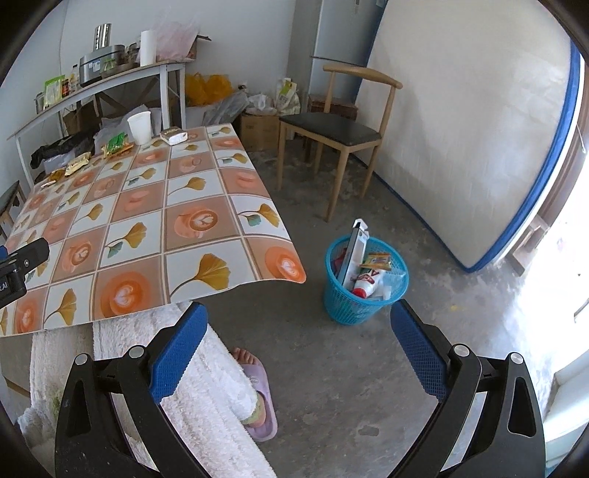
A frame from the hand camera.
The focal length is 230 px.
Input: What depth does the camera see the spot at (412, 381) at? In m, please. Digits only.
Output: 0.59
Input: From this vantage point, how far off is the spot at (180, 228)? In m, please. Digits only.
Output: 0.28
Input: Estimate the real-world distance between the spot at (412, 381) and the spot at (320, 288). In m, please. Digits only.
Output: 0.49
